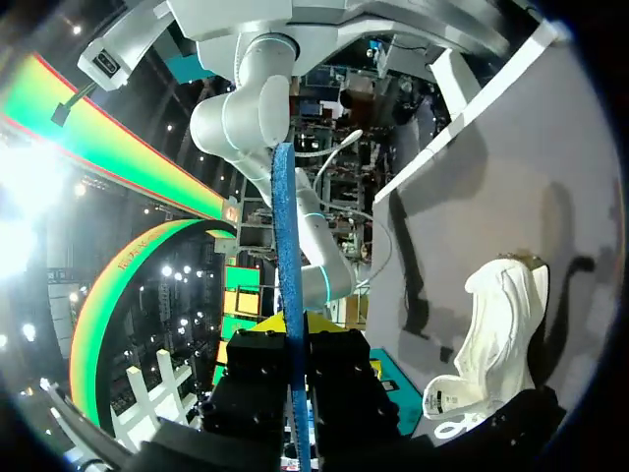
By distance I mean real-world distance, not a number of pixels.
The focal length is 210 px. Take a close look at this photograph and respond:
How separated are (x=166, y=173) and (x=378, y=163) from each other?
460.9cm

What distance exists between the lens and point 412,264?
547 mm

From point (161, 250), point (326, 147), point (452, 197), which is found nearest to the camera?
point (452, 197)

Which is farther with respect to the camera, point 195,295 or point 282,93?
point 195,295

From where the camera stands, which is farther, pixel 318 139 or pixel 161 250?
pixel 161 250

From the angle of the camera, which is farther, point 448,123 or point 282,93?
point 448,123

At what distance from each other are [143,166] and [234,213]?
3705 mm

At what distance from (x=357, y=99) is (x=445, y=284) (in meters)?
3.83

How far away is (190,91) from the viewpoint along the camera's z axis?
4.30m

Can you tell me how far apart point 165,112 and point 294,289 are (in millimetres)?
6096

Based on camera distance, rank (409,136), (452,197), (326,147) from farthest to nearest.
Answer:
(326,147), (409,136), (452,197)

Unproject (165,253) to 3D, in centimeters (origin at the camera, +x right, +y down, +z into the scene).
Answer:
(-358.1, 44.8, 436.5)

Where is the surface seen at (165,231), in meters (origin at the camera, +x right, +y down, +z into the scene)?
(-3.498, -0.096, 4.277)

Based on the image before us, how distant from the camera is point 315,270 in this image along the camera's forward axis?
0.46 m

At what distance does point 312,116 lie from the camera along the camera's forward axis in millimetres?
2584

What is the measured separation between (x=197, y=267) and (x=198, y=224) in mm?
1552

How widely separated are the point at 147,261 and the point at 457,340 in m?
5.42

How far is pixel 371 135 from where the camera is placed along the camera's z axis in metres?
2.69

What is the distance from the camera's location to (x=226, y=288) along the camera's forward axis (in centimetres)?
664.5

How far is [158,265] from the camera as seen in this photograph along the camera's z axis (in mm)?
4351

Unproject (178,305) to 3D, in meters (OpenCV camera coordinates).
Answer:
(-3.807, 2.059, 5.039)

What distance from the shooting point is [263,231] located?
235.5cm

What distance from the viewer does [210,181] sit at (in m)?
6.18
